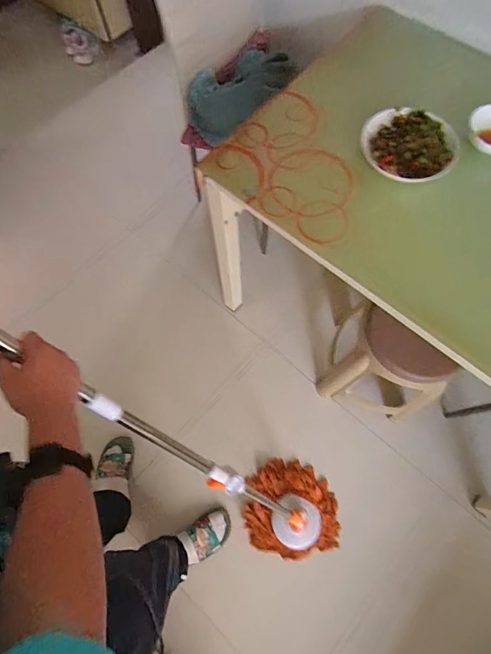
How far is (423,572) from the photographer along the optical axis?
47.56 inches

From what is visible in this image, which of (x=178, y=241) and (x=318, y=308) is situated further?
(x=178, y=241)

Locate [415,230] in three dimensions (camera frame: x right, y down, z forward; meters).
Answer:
(0.408, -0.232, 0.870)

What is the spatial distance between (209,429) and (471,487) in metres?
0.922

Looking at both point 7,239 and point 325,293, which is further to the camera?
point 7,239

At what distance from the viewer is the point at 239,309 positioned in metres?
1.479

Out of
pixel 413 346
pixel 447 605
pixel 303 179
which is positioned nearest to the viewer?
pixel 303 179

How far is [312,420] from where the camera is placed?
137.6 centimetres

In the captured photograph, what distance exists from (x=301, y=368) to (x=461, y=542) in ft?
2.499

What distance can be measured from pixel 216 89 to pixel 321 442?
1.250 m

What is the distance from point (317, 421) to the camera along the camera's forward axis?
4.498 ft

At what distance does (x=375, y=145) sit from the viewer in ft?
2.495

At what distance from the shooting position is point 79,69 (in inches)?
80.85

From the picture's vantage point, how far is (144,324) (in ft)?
5.152

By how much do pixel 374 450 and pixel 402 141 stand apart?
1.028 m

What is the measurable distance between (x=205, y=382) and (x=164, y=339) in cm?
26.1

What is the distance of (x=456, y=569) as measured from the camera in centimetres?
117.6

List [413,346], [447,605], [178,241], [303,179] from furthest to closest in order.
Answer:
[178,241] → [447,605] → [413,346] → [303,179]

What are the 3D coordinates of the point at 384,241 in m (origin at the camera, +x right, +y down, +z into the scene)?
(0.348, -0.214, 0.910)

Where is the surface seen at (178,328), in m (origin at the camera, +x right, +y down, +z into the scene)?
(-0.287, 0.007, 1.547)

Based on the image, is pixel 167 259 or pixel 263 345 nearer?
pixel 263 345

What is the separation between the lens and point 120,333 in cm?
156.1

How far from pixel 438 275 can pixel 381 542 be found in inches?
37.65
